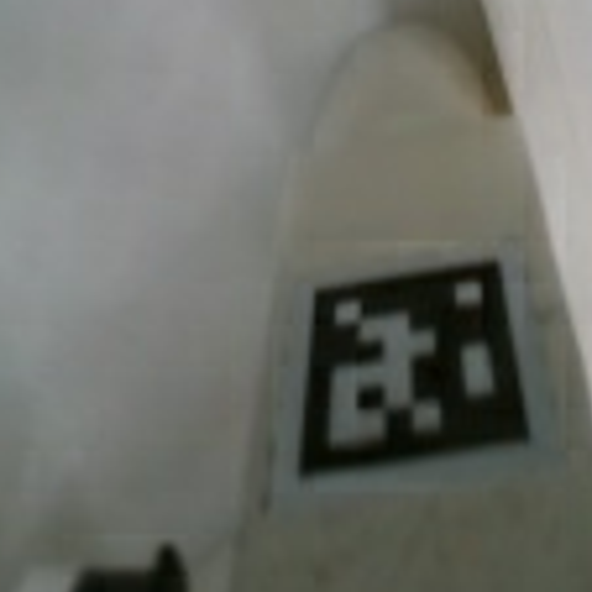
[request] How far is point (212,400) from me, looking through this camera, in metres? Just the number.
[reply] 0.147
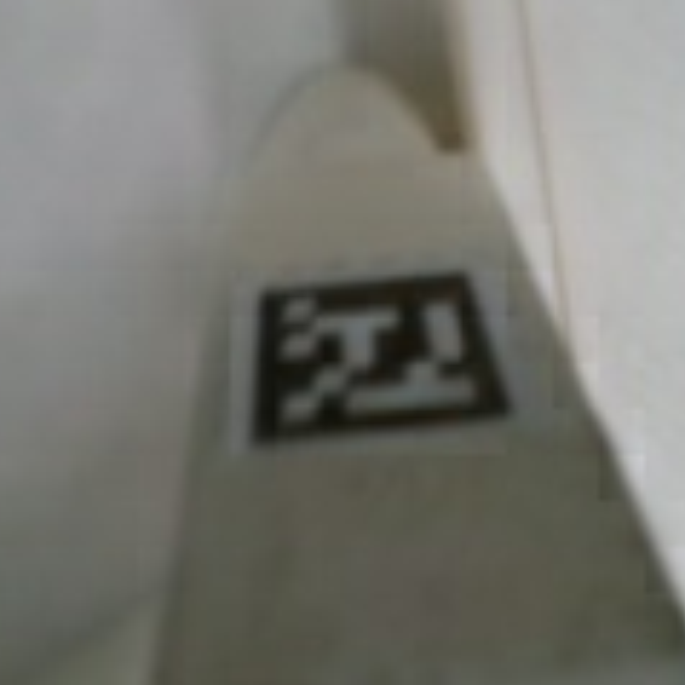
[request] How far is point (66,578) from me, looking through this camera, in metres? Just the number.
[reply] 0.143
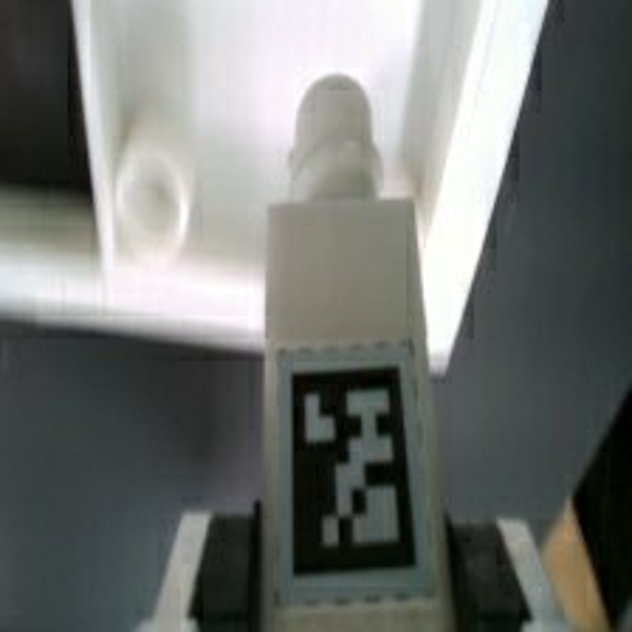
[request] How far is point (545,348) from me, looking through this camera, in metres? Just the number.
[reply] 0.292
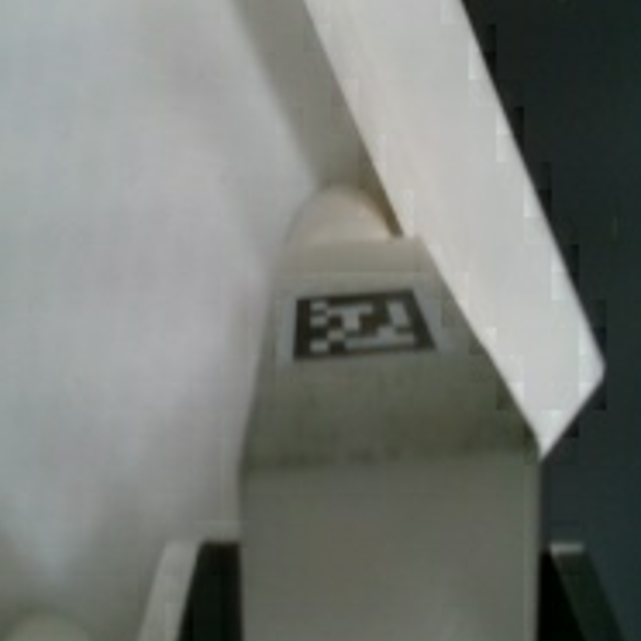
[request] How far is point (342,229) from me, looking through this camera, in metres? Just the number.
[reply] 0.129
